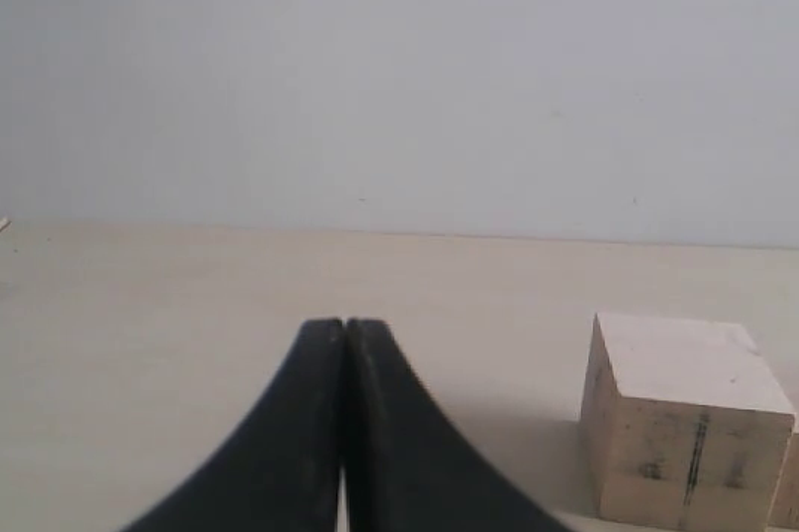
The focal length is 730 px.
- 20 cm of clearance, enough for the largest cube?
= Yes
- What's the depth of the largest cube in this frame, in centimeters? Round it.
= 36
